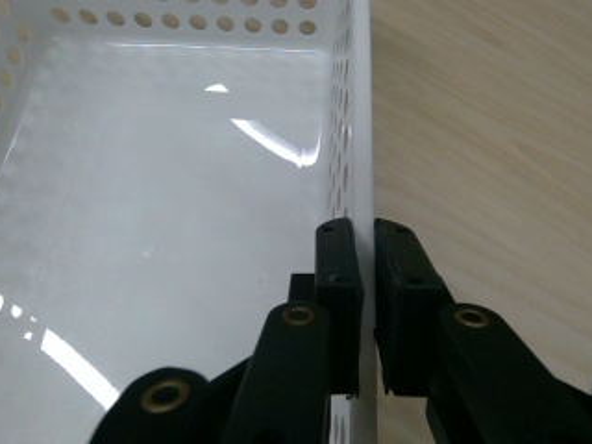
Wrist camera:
Prompt: Given 50 centimetres, is the point at 126,135 nearer the camera than that?
A) No
B) Yes
Response: B)

Prompt: Given 7.7 centimetres, is the point at 224,291 nearer the camera than that?
A) Yes
B) No
Response: B)

Prompt: Given 50 centimetres, is the point at 287,119 nearer the camera than that?
A) Yes
B) No
Response: A)

Prompt: Given 30 centimetres, is the point at 239,215 nearer the camera than that?
A) No
B) Yes
Response: B)

Prompt: Given 20 centimetres, is the point at 413,380 nearer the camera than that?
A) Yes
B) No
Response: A)

Prompt: Given 7 centimetres, is the point at 589,308 nearer the camera than that?
A) Yes
B) No
Response: B)

Prompt: What is the depth value of the point at 248,239?
A) 84.0 centimetres
B) 39.0 centimetres
C) 18.1 centimetres
Response: C)

Prompt: How far is the point at 589,308 located from the point at 224,291?
A) 15.7 centimetres
B) 25.8 centimetres
C) 9.5 centimetres
Response: A)

